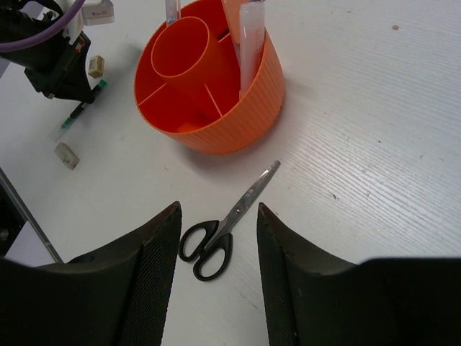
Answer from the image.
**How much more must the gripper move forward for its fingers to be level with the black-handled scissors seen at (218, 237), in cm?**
Depth-wise, along the approach, the black-handled scissors seen at (218, 237) lies in front of the fingers by 7 cm.

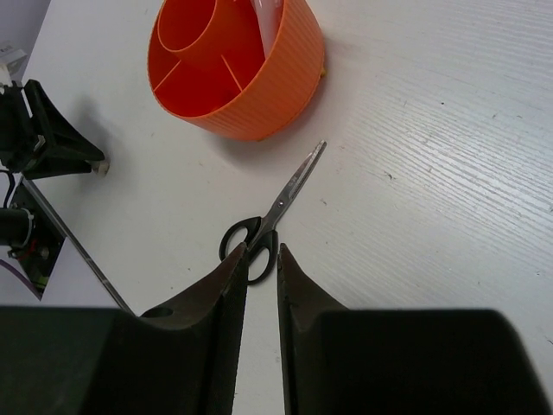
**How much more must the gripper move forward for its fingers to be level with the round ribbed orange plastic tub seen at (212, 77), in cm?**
Depth-wise, along the approach, the round ribbed orange plastic tub seen at (212, 77) lies in front of the fingers by 19 cm.

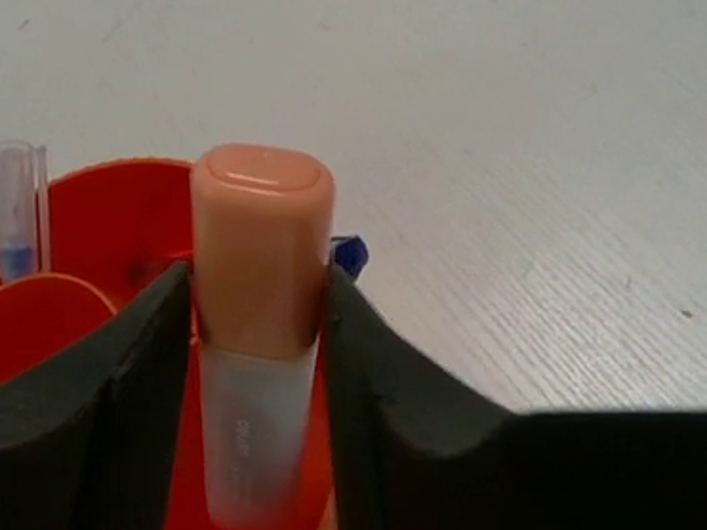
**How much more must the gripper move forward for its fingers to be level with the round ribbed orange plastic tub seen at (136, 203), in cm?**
Depth-wise, along the approach, the round ribbed orange plastic tub seen at (136, 203) lies in front of the fingers by 7 cm.

